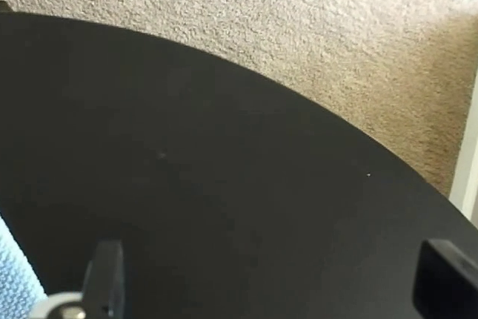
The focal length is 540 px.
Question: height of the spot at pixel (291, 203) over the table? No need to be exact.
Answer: 0 cm

